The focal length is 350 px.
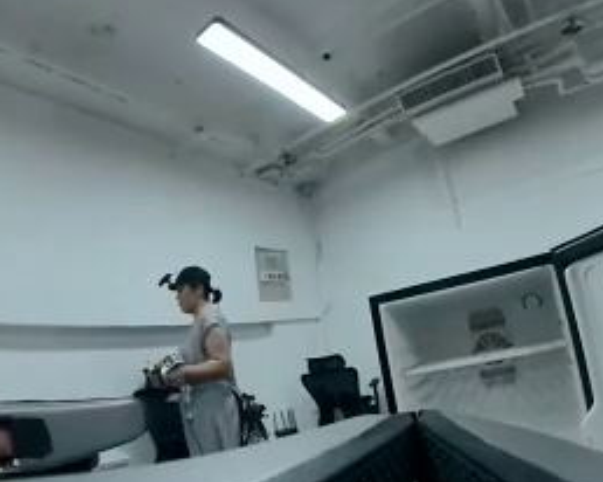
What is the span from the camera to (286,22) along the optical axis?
2.508 meters

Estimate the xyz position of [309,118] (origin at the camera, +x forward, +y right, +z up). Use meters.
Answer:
(3.569, 0.045, 1.242)

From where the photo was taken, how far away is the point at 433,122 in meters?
2.836

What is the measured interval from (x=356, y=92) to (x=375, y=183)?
101.7 cm

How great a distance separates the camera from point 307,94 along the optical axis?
2434 millimetres

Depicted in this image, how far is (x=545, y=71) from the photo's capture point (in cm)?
217.3

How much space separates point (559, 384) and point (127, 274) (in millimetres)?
2953

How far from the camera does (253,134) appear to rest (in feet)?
11.933

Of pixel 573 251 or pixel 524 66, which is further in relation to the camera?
pixel 524 66

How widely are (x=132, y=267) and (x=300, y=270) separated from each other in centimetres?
181.8

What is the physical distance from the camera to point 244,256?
12.050 ft

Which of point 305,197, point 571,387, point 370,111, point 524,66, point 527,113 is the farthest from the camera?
point 305,197

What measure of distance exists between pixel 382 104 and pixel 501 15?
1.427 meters

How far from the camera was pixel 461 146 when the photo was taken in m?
3.158

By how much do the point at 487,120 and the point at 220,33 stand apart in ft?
7.530

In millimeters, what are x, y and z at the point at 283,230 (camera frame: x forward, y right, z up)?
(4115, -201, 118)

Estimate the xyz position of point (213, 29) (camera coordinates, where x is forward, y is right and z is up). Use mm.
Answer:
(1859, -535, 1137)

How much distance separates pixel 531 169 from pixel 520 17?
4.427ft

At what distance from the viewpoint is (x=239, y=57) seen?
6.766ft

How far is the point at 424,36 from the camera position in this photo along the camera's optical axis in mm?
2603

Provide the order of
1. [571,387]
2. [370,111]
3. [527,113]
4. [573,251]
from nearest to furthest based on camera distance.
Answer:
[573,251] < [571,387] < [527,113] < [370,111]

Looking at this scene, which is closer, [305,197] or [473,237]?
[473,237]

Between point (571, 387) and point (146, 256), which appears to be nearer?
point (571, 387)
